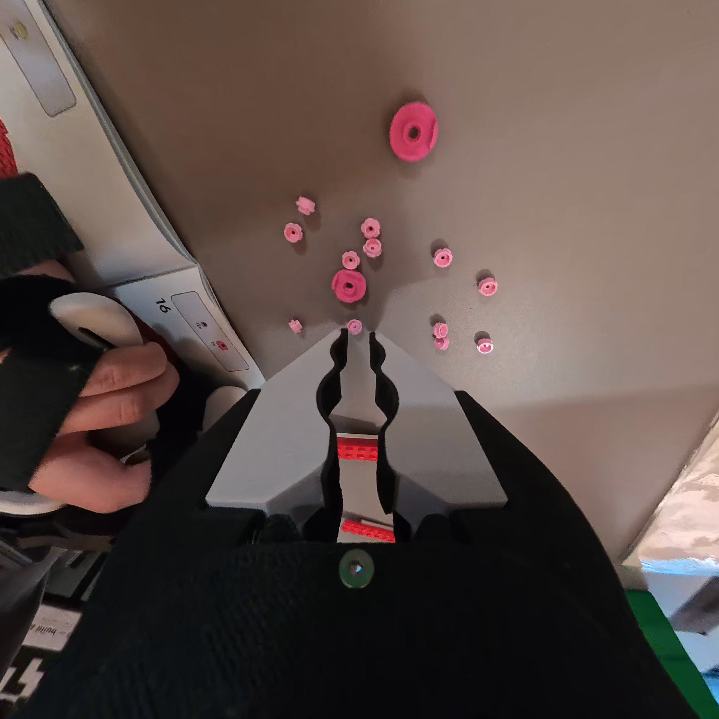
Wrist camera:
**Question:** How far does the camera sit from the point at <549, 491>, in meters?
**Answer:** ~0.066 m.

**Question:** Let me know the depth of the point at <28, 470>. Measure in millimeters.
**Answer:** ~113 mm.

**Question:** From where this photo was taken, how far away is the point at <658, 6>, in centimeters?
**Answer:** ~8.0 cm.

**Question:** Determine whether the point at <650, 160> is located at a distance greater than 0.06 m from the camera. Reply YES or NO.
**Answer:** YES.

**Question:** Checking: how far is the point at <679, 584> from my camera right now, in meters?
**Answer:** ~0.285 m.

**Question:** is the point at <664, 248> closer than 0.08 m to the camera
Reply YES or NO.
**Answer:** NO.

